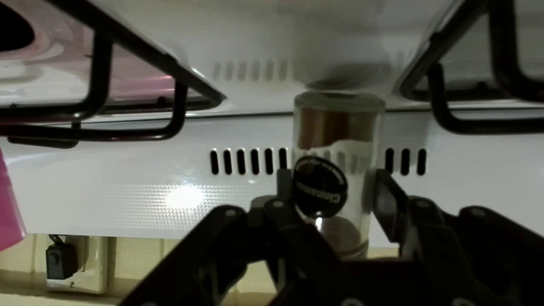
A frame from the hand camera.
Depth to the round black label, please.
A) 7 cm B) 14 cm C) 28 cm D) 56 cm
B
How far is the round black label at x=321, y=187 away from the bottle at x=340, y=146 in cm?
2 cm
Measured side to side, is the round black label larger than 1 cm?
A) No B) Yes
B
